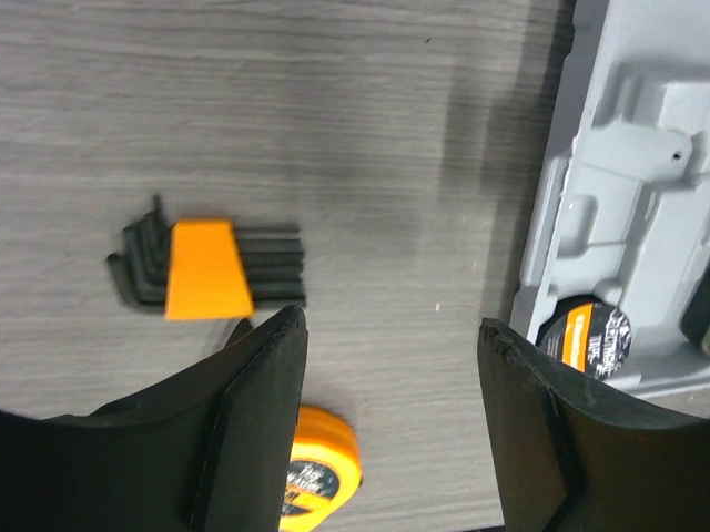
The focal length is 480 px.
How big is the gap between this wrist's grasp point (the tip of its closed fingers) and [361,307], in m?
0.038

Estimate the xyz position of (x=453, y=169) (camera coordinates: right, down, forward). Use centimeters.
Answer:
(3.3, -3.3, 15.9)

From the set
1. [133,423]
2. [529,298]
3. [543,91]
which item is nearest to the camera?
[133,423]

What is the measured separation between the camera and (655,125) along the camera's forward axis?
0.137 m

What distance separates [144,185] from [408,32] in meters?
0.090

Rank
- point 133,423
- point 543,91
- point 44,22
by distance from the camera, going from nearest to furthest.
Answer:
point 133,423, point 44,22, point 543,91

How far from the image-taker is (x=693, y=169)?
0.502 feet

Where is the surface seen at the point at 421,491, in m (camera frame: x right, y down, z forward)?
(0.037, 0.124, 0.259)

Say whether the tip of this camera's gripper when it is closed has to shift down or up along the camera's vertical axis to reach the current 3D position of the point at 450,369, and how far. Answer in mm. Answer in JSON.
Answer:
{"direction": "down", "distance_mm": 28}

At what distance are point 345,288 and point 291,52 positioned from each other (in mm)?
83

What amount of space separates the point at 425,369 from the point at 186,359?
97mm

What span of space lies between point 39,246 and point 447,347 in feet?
0.494

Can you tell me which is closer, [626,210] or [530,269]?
[530,269]

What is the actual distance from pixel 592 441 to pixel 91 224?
0.496 feet

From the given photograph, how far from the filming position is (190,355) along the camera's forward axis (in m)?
0.188

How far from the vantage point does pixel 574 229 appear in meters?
0.163

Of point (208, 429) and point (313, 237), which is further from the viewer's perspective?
point (313, 237)

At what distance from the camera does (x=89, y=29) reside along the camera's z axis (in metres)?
0.127

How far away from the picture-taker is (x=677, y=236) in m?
0.163

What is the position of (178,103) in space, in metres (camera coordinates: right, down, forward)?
(-0.049, -0.045, 0.139)

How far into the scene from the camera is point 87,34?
12.7 cm

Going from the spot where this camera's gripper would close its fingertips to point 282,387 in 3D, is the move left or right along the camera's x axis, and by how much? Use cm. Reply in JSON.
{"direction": "left", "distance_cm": 2.9}

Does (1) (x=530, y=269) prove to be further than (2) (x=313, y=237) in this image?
No

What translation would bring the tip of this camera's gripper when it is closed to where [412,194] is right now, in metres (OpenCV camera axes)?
(0.008, -0.043, 0.014)

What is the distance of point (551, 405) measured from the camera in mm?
77

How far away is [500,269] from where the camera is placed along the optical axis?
0.605ft

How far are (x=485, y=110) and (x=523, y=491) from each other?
0.111 metres
